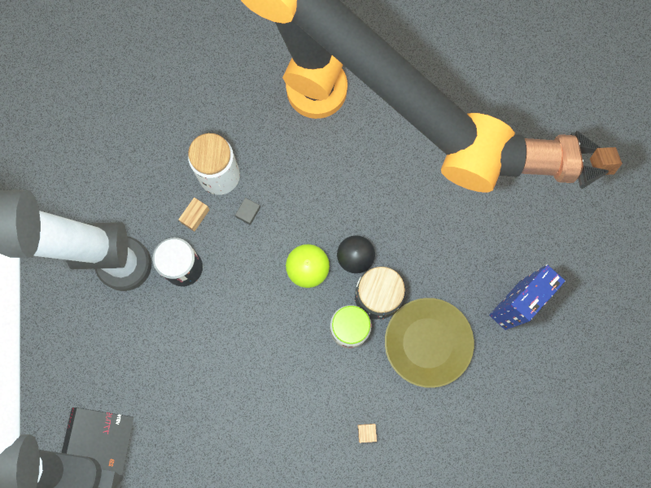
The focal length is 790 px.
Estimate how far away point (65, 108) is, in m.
1.570
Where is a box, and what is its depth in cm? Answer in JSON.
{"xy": [527, 298], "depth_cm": 132.1}
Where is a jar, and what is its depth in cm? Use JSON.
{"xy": [350, 326], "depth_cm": 139.4}
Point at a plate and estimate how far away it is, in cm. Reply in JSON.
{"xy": [429, 342], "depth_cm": 148.1}
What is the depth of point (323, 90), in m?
1.423
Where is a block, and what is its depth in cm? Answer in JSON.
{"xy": [606, 159], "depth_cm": 131.2}
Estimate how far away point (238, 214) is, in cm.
151.1
